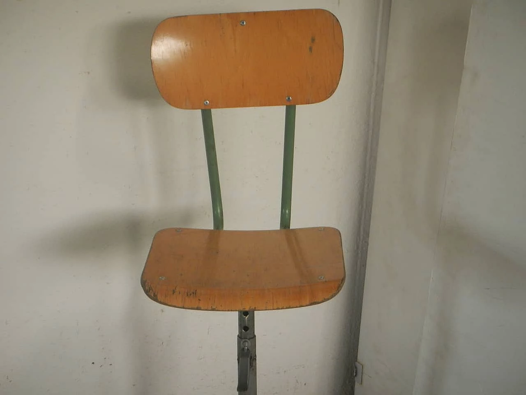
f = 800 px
the plywood seat size along longest axis (m): 0.4
